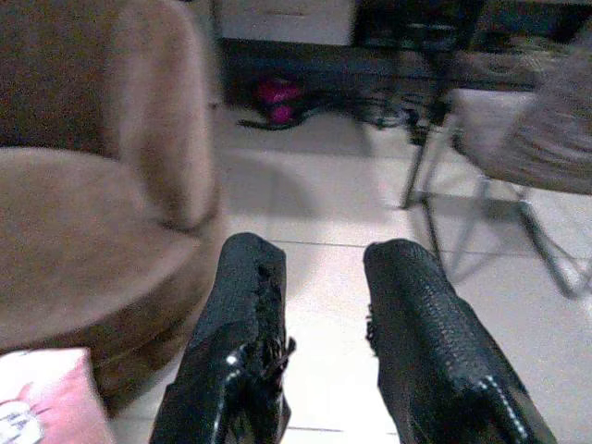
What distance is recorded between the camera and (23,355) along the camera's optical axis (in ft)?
1.771

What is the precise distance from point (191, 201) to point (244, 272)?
0.618 m

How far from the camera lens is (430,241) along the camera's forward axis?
123.7 centimetres

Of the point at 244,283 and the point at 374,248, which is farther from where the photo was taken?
the point at 374,248

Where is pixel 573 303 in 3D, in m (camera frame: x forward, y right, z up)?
(1.072, 0.792, -0.242)

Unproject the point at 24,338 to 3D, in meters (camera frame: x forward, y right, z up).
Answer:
(0.545, -0.395, -0.173)

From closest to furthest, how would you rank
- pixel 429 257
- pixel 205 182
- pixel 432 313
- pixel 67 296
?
pixel 432 313, pixel 429 257, pixel 67 296, pixel 205 182

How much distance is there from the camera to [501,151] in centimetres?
82.9

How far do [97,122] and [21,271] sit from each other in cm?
37.7

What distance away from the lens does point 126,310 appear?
0.606 meters

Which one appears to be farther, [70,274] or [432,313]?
[70,274]

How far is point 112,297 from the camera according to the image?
1.966 ft

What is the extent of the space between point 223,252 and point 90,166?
88.6 centimetres

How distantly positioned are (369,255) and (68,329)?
1.995ft

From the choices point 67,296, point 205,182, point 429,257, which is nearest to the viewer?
point 429,257

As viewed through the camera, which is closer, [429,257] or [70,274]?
[429,257]

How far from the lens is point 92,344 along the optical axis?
595 millimetres

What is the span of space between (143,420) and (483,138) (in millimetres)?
1013

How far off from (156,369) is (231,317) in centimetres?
85.2

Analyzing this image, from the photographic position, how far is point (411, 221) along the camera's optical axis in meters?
1.314

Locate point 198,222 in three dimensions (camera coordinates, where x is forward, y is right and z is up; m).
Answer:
(0.729, -0.190, -0.007)

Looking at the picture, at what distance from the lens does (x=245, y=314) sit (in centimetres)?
6.4

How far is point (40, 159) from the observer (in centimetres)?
84.1
